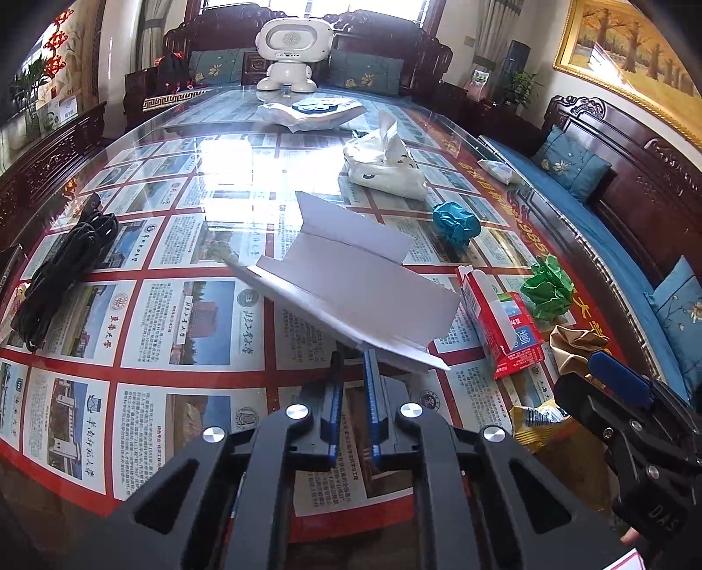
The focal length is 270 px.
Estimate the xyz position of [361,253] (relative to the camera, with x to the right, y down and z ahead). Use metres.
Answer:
(0.006, -0.023, 0.160)

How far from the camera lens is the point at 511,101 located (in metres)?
1.331

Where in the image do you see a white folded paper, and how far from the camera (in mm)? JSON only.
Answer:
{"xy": [351, 272], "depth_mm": 156}

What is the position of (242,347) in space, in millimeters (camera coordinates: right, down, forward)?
(-65, 32, 148)

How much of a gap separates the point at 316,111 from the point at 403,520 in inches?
21.53

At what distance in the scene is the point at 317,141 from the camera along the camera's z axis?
0.379 meters

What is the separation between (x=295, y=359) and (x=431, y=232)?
0.622 feet

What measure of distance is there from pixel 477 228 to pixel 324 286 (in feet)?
0.536

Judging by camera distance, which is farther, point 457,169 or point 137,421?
point 457,169

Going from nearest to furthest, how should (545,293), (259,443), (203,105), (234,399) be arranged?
(259,443) < (234,399) < (545,293) < (203,105)

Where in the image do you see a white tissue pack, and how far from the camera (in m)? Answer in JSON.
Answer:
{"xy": [386, 162], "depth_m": 0.271}

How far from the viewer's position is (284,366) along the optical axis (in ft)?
0.480

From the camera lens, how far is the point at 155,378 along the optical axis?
0.393ft

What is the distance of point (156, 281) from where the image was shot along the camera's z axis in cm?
16.0

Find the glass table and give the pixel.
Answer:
[176,211]

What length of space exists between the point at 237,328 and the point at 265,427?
100mm

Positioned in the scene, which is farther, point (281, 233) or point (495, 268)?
point (495, 268)

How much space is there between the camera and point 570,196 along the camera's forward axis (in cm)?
98.6

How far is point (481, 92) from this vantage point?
129.0 cm

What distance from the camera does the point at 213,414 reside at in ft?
0.388
